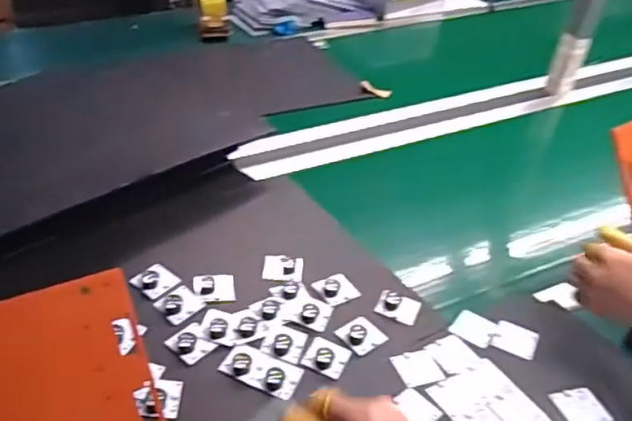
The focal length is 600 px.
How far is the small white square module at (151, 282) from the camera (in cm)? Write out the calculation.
Edge pixels: (129, 283), (181, 279)
Physical size: about 6.7 cm
Size in pixels = sqrt((181 - 129)^2 + (283 - 279)^2) = 52 px
Depth = focal length * physical size / size in pixels = 600 * 6.7 / 52 = 77.3 cm
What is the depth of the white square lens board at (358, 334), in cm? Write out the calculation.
Edge pixels: (348, 322), (375, 349)
Physical size: about 4.6 cm
Size in pixels = sqrt((375 - 348)^2 + (349 - 322)^2) = 38 px
Depth = focal length * physical size / size in pixels = 600 * 4.6 / 38 = 72.6 cm
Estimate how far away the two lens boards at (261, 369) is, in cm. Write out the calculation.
Edge pixels: (226, 355), (297, 387)
Physical size: about 8.8 cm
Size in pixels = sqrt((297 - 226)^2 + (387 - 355)^2) = 78 px
Depth = focal length * physical size / size in pixels = 600 * 8.8 / 78 = 67.7 cm
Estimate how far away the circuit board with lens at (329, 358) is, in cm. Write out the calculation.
Edge pixels: (307, 348), (345, 367)
Physical size: about 5.0 cm
Size in pixels = sqrt((345 - 307)^2 + (367 - 348)^2) = 42 px
Depth = focal length * physical size / size in pixels = 600 * 5.0 / 42 = 71.4 cm
